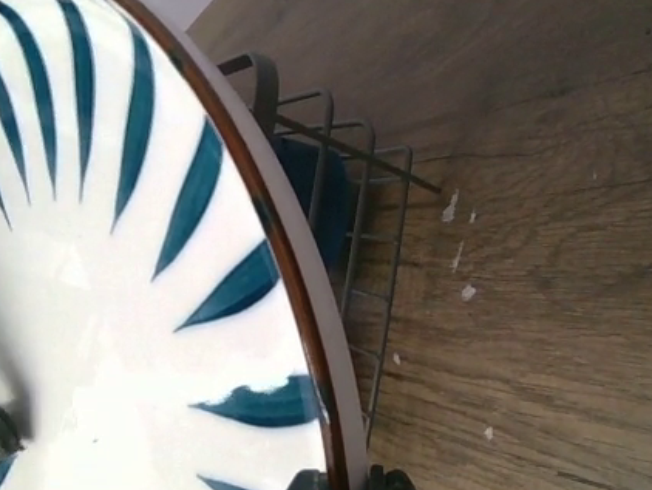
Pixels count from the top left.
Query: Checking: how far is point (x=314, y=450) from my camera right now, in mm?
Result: About 101 mm
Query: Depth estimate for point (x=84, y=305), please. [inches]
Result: About 6.0 in
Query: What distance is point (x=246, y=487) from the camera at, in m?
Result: About 0.116 m
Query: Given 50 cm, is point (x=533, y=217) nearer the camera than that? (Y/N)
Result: Y
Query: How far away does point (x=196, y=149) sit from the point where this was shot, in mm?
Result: About 114 mm
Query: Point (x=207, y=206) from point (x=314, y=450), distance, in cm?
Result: About 4.9 cm
